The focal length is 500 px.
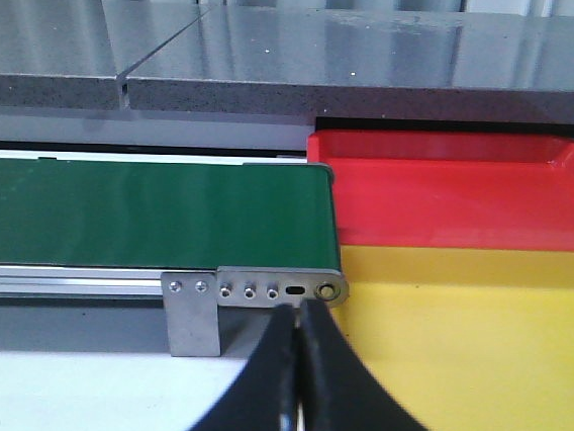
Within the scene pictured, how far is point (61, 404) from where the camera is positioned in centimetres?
30.4

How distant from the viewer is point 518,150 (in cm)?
59.0

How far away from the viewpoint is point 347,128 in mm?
600

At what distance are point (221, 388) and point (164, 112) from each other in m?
0.373

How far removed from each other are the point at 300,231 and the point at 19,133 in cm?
44.9

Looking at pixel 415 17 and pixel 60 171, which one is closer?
pixel 60 171

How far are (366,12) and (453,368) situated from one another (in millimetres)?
870

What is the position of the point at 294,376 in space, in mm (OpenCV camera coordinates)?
(1, 27, 84)

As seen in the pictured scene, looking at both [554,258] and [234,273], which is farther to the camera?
[554,258]

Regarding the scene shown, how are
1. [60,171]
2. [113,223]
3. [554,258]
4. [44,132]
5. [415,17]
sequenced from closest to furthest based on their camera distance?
[113,223]
[554,258]
[60,171]
[44,132]
[415,17]

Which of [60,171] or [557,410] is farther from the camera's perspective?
[60,171]

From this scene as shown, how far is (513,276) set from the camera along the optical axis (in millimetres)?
392

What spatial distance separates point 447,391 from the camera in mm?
310

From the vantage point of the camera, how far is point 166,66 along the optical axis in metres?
0.614

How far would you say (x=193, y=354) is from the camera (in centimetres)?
33.5

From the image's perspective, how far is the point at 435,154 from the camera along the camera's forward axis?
597 millimetres

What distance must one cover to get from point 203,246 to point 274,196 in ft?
0.269

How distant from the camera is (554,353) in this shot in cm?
33.7

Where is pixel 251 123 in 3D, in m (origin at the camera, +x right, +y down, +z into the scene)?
(-0.043, -0.110, 0.598)

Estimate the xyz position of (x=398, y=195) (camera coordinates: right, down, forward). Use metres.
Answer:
(0.119, -0.021, 0.528)

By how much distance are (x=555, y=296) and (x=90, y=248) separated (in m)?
0.341

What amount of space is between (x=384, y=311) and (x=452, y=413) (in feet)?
0.298

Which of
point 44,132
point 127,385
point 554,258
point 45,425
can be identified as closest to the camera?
point 45,425
